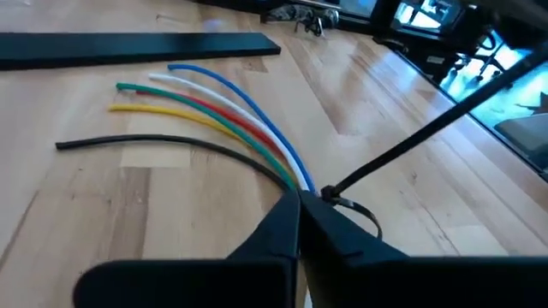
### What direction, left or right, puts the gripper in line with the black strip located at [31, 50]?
left

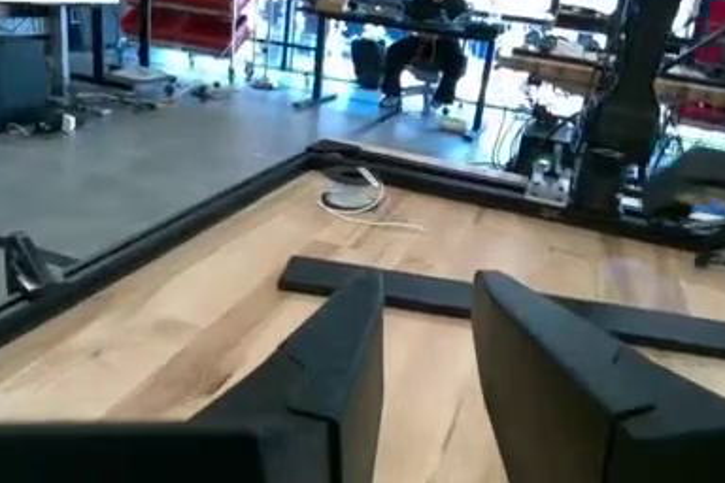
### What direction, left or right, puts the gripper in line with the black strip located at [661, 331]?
right

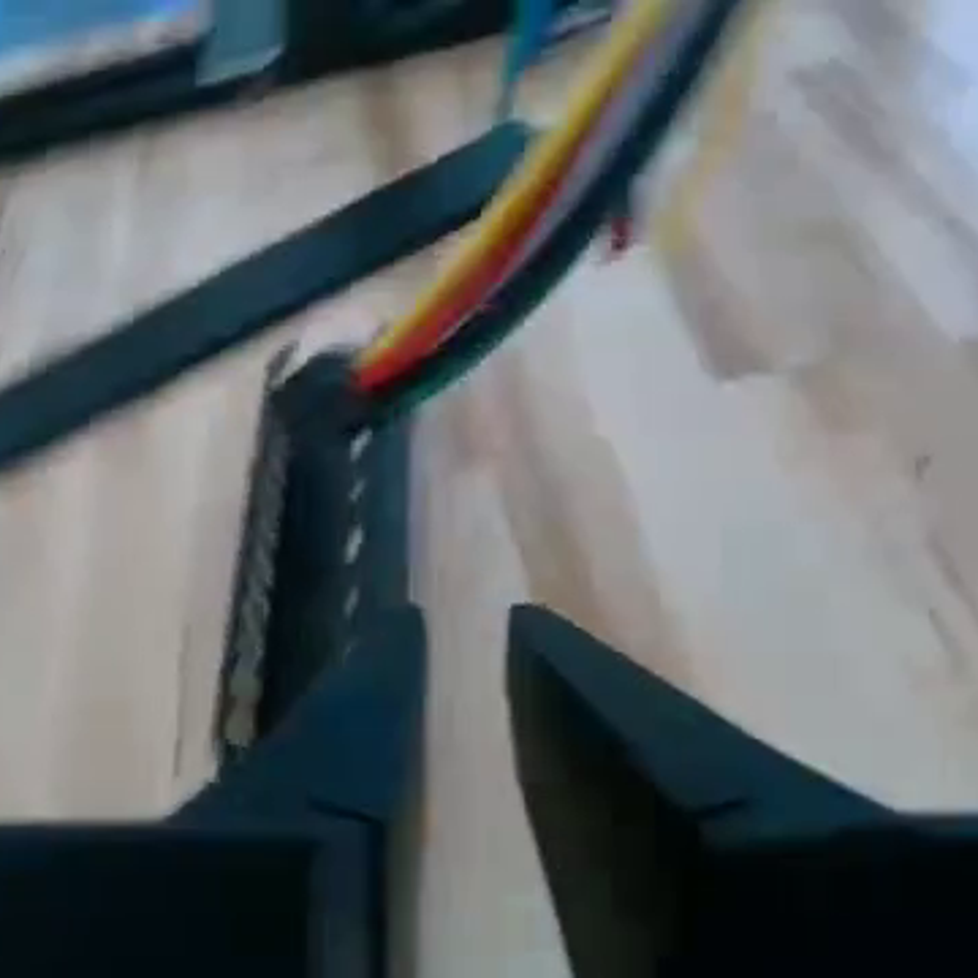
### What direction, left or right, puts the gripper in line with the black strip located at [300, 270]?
left

